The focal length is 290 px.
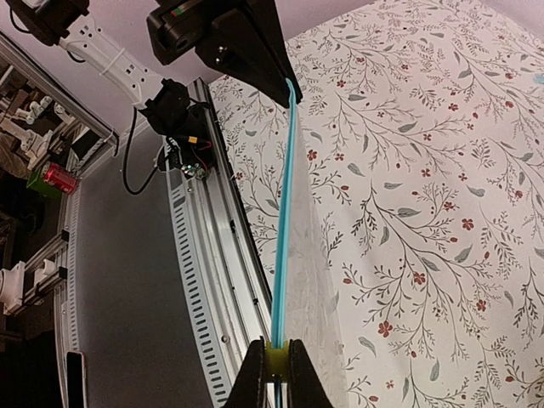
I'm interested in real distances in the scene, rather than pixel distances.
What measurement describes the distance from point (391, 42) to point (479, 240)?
0.422 meters

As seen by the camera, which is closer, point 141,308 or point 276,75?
point 276,75

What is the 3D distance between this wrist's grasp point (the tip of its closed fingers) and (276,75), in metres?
0.160

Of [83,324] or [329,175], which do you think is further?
[83,324]

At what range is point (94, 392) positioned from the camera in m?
0.417

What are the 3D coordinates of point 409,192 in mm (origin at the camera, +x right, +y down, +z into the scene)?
(185, -13, 365)

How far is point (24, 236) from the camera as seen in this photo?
2535 mm

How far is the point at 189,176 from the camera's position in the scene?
53.8 centimetres

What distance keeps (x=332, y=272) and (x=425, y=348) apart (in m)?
0.155

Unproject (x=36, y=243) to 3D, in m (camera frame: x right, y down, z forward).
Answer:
(-2.462, 0.430, 2.310)

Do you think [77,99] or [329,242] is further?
[77,99]

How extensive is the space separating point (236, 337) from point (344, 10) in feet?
2.565

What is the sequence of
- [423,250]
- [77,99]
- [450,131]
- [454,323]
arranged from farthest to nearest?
[77,99] → [450,131] → [423,250] → [454,323]

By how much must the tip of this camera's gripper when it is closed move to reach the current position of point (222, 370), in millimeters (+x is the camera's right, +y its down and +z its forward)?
(-73, 183, 263)

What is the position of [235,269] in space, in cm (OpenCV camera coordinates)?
(-5.5, 9.8, 41.9)

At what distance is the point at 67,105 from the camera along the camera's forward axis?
58.3 cm

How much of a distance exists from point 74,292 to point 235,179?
0.482 metres

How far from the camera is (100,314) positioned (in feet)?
1.612

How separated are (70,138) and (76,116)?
19.89 inches

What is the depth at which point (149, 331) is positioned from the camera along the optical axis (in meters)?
0.430

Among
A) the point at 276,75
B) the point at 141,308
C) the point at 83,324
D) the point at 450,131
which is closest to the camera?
the point at 276,75

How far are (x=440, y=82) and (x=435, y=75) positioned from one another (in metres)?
0.020

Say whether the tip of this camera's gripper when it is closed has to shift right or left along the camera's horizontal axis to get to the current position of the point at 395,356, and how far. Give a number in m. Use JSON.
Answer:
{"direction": "right", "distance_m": 0.142}

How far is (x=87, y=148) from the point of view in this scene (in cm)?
76.7

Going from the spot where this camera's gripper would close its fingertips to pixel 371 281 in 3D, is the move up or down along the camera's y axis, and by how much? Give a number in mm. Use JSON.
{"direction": "down", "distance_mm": 46}

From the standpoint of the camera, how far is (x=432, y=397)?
246 millimetres

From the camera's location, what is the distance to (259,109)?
1.797 feet
